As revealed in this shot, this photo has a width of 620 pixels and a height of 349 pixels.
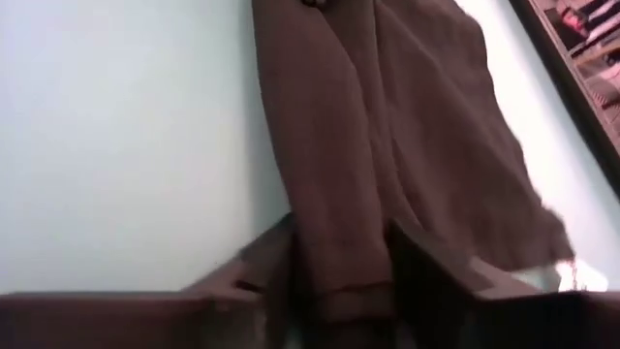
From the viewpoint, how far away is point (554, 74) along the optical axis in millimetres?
293

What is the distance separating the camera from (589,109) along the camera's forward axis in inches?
11.02

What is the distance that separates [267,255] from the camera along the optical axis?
2.91 inches

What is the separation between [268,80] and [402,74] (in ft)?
0.243

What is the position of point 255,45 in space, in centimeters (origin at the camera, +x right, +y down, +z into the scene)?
(-2.3, -5.4, 13.0)

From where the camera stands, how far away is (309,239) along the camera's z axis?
90mm

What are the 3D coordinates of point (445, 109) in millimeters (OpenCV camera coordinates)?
(66, -33, 156)

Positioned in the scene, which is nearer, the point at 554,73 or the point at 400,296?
the point at 400,296

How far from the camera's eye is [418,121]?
149 millimetres

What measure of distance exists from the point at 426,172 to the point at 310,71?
2.60 inches

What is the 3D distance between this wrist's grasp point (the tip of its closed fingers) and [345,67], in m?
0.059

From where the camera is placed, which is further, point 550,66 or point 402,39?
point 550,66

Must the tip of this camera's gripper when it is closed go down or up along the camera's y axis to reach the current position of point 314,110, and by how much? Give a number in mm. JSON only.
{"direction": "up", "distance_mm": 41}

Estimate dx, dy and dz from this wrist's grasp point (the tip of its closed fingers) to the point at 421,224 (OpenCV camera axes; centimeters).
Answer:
(3.1, 0.0, 1.0)

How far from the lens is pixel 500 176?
15.5 cm

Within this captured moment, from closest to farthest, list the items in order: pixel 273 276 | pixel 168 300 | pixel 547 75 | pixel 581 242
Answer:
1. pixel 168 300
2. pixel 273 276
3. pixel 581 242
4. pixel 547 75

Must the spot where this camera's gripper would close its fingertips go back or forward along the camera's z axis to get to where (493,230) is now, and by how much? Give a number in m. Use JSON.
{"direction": "forward", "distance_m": 0.034}

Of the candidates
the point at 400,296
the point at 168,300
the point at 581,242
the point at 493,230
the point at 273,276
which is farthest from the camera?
the point at 581,242

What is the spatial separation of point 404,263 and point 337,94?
0.196 ft

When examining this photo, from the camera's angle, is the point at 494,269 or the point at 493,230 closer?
the point at 494,269

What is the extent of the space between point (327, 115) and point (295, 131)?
1.2 cm

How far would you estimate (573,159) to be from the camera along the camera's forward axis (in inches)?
9.78

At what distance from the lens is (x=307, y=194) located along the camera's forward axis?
9.7 centimetres

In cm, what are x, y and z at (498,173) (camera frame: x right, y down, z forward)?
(9.2, -0.1, 15.5)

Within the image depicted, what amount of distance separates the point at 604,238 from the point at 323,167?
0.245 m

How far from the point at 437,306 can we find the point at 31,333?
0.237 feet

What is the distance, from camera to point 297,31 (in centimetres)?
11.7
